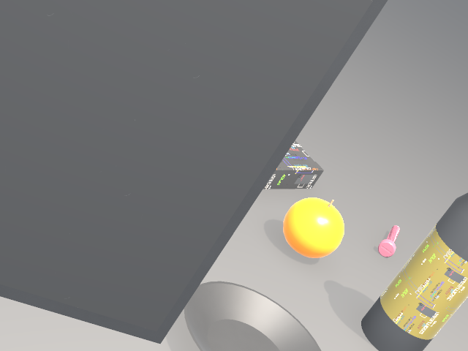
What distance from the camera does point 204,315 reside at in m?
0.94

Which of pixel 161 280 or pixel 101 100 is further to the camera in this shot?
pixel 161 280

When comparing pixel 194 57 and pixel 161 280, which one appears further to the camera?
pixel 161 280

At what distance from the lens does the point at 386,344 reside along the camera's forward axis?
106.8 cm

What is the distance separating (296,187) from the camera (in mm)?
1304

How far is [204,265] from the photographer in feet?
2.34

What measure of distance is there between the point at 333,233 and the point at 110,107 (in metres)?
0.55

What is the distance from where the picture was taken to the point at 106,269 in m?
0.70

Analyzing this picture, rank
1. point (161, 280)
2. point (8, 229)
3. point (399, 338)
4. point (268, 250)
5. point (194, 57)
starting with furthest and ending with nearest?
point (268, 250)
point (399, 338)
point (161, 280)
point (8, 229)
point (194, 57)

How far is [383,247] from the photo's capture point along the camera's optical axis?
1.28 m

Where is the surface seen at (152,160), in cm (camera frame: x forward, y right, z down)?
(65.3, -5.6, -1.0)

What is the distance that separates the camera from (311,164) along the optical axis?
130.9 cm

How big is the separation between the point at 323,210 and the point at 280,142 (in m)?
0.48

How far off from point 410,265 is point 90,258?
1.550ft

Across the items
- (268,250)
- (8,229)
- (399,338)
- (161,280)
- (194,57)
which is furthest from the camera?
(268,250)

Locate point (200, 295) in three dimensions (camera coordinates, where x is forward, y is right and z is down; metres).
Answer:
(0.945, -0.033, 0.119)

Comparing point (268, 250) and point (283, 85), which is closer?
point (283, 85)

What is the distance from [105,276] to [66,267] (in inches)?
1.20

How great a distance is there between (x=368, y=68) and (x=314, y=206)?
88.9cm

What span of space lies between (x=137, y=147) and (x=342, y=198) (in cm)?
75.3

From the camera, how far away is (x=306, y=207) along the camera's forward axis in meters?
1.13

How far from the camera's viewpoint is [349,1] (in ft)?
2.00

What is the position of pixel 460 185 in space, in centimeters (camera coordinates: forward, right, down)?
(167.0, 39.8, 1.7)
